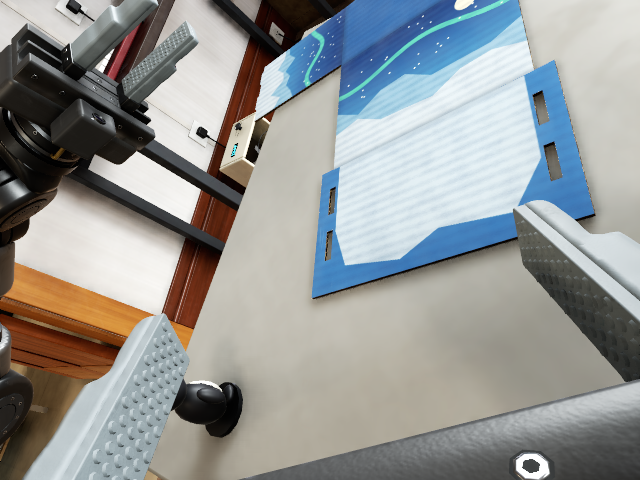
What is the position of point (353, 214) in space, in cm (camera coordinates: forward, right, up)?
(35.0, 2.4, 1.8)

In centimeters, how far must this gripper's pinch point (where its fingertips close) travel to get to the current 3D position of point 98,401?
7.3

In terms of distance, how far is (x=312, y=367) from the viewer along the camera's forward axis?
12.41 inches

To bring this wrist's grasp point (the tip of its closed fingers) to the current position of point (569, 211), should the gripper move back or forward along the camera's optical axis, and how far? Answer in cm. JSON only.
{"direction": "forward", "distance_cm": 8.9}

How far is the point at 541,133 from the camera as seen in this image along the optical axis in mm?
271

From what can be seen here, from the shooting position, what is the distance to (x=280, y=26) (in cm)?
243.7

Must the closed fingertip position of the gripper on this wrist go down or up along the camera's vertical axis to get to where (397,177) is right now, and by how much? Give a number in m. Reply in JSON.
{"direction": "up", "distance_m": 0.059}

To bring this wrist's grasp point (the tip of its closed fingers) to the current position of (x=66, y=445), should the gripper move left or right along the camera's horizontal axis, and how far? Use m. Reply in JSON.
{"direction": "left", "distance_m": 0.062}

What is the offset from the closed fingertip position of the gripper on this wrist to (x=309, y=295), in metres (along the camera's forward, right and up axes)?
(0.196, -0.014, -0.025)

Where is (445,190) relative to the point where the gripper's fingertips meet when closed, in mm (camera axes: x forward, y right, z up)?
(149, 72, 46)

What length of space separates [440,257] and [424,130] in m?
0.10

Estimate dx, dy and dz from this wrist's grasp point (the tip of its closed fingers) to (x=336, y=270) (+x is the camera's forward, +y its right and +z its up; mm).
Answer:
(184, 5, -6)

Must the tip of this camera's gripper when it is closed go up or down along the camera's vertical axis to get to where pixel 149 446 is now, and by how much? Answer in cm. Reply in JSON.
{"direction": "down", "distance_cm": 3.8}

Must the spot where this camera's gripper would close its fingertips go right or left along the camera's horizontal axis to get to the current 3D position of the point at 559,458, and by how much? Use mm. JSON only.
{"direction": "right", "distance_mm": 20}

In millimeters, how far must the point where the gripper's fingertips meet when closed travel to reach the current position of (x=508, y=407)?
123

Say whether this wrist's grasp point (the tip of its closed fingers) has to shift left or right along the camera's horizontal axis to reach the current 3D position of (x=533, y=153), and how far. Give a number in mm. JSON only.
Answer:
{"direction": "right", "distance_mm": 113}

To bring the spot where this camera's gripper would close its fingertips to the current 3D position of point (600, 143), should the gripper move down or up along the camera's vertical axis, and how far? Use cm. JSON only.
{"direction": "up", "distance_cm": 6.5}

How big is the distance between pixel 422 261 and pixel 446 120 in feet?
0.34

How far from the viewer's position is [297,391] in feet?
1.03

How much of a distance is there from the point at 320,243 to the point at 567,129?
0.18m
